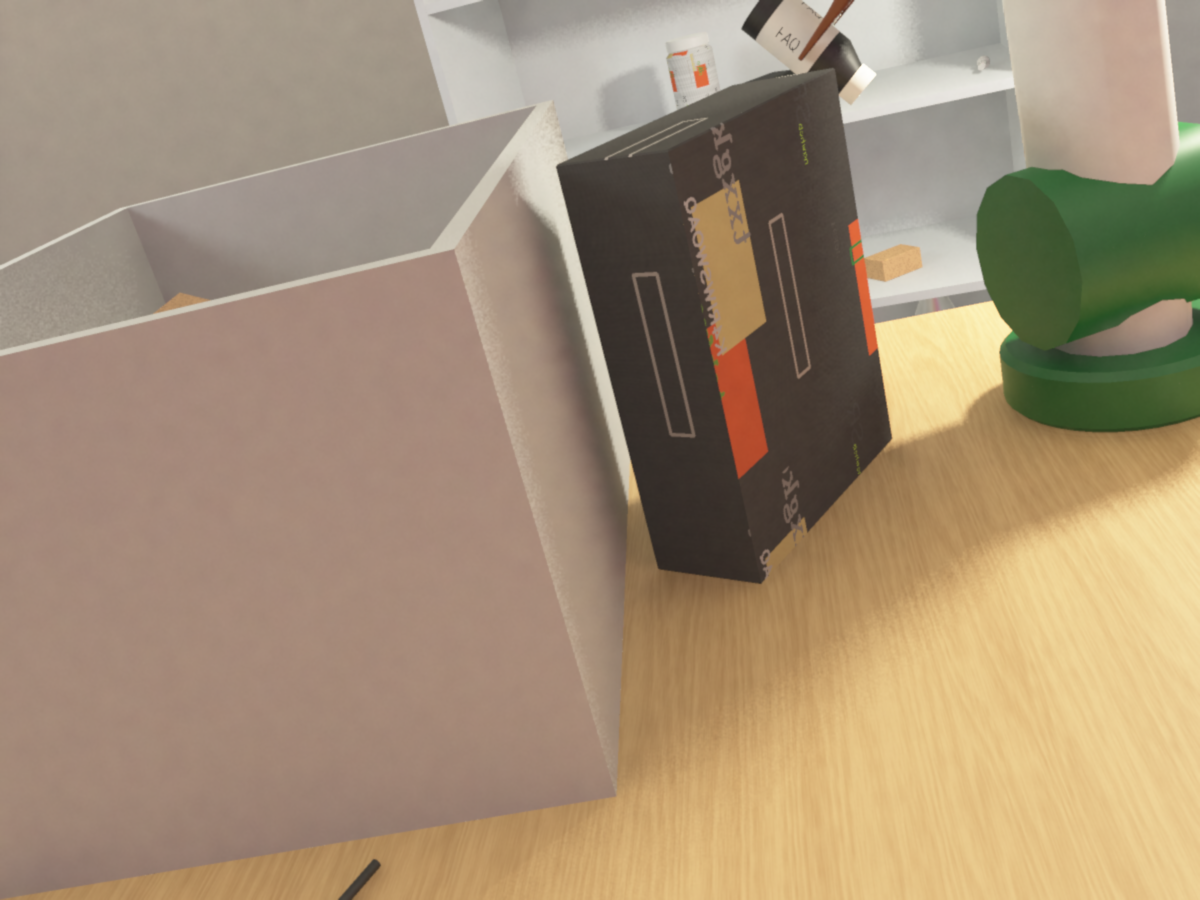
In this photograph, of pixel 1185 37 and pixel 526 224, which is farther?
pixel 1185 37

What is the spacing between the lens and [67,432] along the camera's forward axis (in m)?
0.39

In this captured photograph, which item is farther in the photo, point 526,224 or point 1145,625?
point 526,224

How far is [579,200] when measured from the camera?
20.31 inches

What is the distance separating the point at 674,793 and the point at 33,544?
25.1cm

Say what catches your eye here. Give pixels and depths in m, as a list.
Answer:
- bottle [793,34]: 0.892 m

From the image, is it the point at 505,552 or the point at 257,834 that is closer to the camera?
the point at 505,552

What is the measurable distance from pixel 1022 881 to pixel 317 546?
0.26 meters

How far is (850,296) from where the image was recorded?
617 millimetres

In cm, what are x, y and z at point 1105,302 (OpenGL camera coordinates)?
(25.9, 7.5, -58.6)

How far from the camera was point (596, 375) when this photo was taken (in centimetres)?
65.3

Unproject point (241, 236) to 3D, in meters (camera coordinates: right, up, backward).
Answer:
(-0.238, 0.142, -0.759)

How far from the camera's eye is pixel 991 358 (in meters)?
0.74

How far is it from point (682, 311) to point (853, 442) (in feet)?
0.55

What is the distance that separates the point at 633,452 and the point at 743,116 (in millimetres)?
167

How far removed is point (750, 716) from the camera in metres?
0.47

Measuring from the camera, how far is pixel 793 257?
22.25 inches

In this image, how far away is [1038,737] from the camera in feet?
1.36
